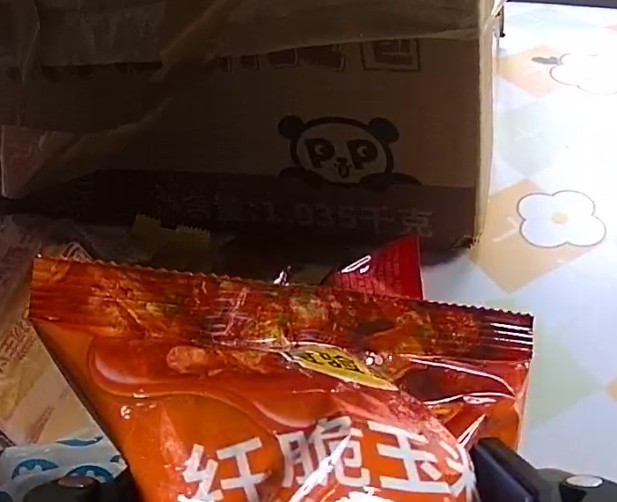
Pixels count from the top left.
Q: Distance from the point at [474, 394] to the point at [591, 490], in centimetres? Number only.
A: 4.6
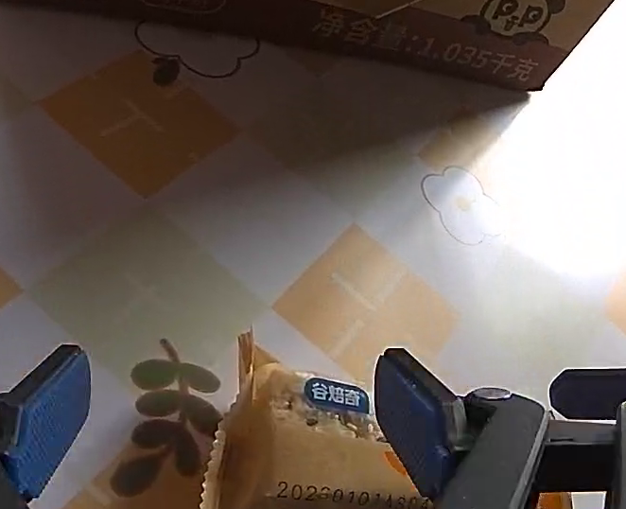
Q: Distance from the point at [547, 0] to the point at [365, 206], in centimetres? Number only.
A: 14.3
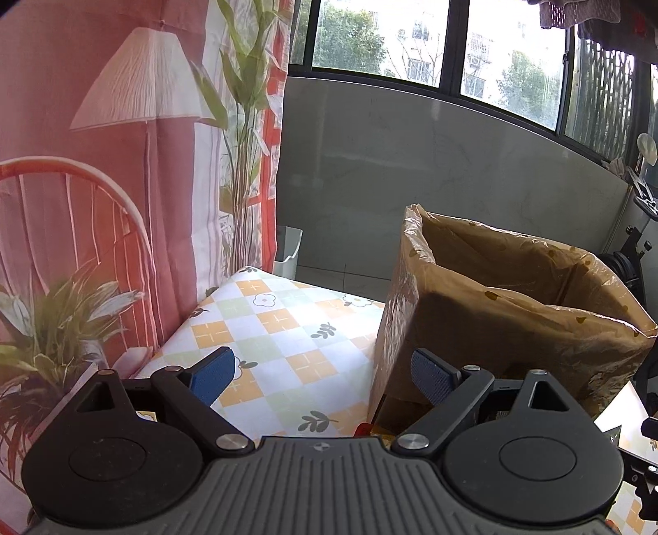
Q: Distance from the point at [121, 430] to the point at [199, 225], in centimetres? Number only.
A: 48.8
